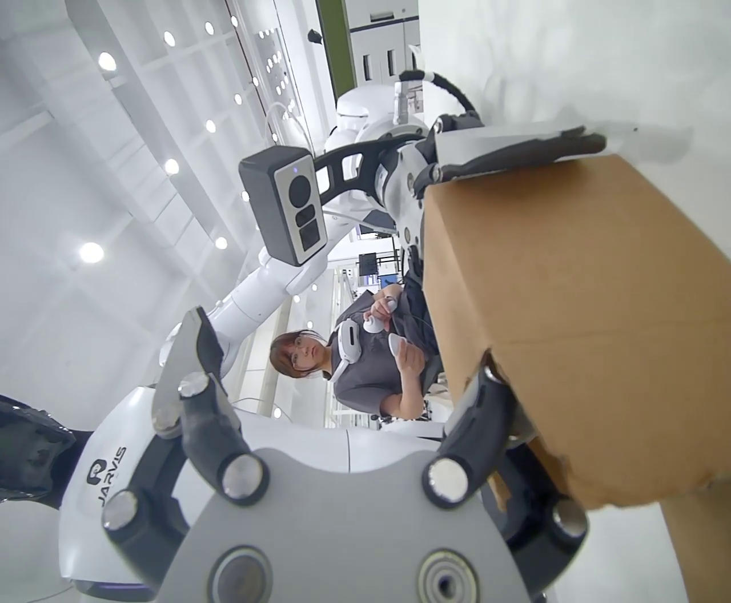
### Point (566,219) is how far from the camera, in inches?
around 3.5 in

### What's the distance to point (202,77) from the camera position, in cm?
around 488.7 cm

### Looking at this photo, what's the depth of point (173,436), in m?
around 0.075 m

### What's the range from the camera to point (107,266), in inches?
around 148.5 in

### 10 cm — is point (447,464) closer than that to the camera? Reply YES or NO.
YES

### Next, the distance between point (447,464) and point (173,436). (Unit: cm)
around 7.6 cm

